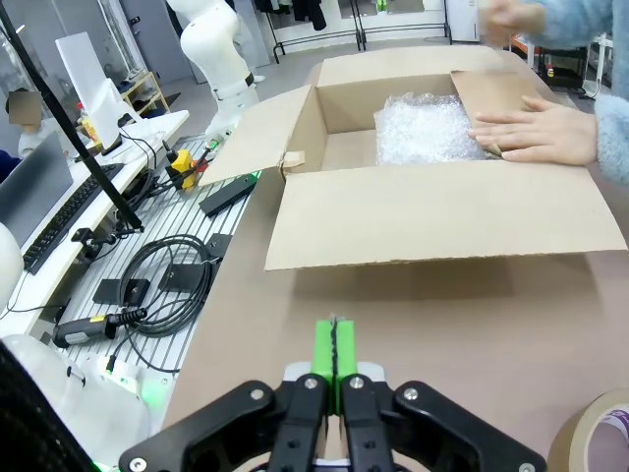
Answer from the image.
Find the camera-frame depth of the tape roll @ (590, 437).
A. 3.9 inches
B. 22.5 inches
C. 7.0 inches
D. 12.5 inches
C. 7.0 inches

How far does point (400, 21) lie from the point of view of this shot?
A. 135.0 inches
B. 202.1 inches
A. 135.0 inches

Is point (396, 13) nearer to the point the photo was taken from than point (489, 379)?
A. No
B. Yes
A. No

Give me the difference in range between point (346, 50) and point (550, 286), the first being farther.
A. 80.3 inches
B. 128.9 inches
B. 128.9 inches

